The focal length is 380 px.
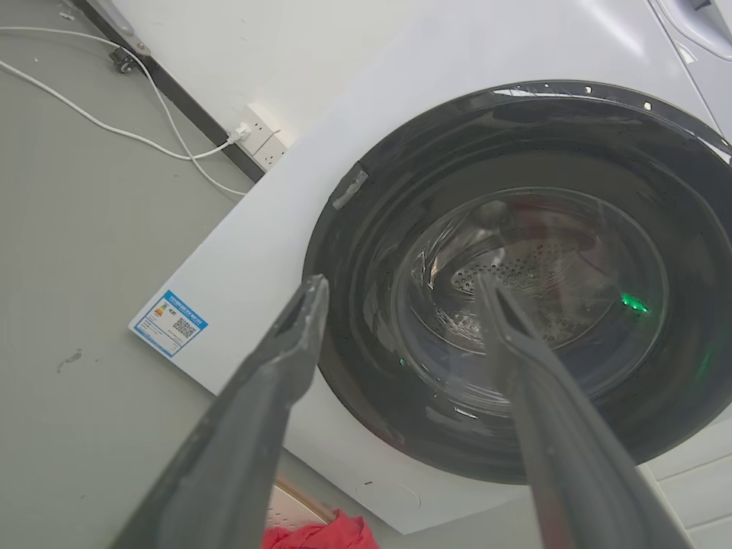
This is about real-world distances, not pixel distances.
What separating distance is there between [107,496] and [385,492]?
0.407 metres

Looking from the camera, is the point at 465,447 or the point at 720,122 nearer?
the point at 720,122

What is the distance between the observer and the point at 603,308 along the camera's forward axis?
43.2 cm

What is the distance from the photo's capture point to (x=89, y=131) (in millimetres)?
806

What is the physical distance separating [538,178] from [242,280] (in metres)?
0.368

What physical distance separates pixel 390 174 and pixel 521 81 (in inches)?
5.60

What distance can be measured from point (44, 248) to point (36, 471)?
12.97 inches

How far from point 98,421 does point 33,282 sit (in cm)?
22.6

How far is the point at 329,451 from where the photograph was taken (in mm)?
634

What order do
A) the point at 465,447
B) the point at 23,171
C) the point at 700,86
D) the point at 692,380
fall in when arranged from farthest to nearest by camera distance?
the point at 23,171
the point at 465,447
the point at 692,380
the point at 700,86

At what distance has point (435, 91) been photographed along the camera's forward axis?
0.329 meters

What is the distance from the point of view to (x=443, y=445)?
1.658ft

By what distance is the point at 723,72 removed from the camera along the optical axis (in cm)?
28.5

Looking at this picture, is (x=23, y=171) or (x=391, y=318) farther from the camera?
(x=23, y=171)

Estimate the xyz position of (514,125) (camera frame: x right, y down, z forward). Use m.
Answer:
(0.129, -0.131, 0.310)

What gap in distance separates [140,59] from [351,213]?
1.003m

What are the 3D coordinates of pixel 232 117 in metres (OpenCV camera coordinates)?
(-0.370, -0.440, 1.073)

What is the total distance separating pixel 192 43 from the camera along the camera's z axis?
3.243 feet

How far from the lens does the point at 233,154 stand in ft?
3.684

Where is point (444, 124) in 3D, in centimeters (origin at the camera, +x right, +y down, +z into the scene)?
(6.9, -13.2, 32.0)

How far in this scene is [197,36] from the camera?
3.206ft

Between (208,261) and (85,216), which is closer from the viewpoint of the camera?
(208,261)

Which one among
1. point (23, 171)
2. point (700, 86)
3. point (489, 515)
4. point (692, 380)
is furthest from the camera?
point (489, 515)
